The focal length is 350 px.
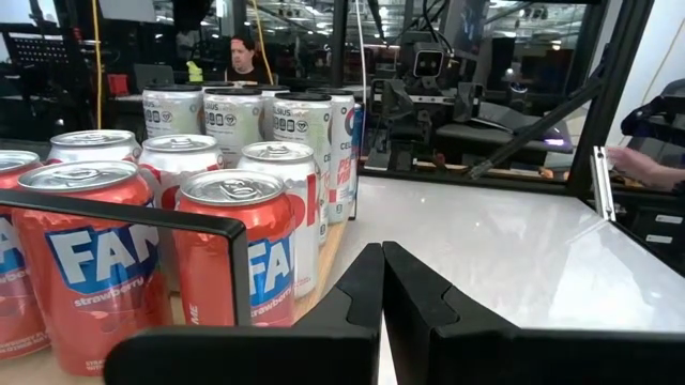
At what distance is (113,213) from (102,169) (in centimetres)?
10.0

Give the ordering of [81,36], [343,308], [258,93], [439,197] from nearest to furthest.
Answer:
[343,308]
[258,93]
[439,197]
[81,36]

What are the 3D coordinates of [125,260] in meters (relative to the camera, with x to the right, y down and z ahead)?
(-0.123, 0.036, 0.192)

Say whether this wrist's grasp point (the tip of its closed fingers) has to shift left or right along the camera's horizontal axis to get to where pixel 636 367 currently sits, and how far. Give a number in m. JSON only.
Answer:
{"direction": "right", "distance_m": 0.020}

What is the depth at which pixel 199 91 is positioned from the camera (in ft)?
1.120

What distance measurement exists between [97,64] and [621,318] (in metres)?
2.723

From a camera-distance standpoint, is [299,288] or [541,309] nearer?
[299,288]

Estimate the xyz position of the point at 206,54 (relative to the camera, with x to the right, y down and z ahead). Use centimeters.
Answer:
(-121.8, -124.1, 300.2)

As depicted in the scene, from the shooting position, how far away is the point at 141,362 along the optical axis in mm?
36

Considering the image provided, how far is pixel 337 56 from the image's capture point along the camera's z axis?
919mm

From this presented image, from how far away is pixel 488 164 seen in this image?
71.7 centimetres

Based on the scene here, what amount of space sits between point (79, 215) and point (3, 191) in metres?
0.038

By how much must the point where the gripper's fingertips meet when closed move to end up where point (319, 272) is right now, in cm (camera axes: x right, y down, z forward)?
(-3.5, 5.2, 21.5)

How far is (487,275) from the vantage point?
0.424 m

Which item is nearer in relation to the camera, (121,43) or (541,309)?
(541,309)

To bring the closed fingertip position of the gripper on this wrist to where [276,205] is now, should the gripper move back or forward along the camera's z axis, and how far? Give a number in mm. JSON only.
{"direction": "forward", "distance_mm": 71}

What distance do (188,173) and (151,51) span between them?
3089mm

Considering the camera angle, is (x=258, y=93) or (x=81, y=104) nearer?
(x=258, y=93)

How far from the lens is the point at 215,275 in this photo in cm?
16.9

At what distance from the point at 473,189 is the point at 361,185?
236 millimetres

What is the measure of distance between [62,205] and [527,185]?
0.781 meters

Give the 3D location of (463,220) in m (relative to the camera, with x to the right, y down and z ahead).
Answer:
(0.196, 0.041, 0.573)

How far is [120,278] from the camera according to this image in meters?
0.192

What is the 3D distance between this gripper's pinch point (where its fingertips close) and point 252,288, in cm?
9.7

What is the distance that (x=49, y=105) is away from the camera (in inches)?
89.07

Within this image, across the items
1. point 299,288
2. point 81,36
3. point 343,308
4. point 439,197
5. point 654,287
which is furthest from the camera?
point 81,36

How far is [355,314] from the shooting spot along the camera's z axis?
0.203ft
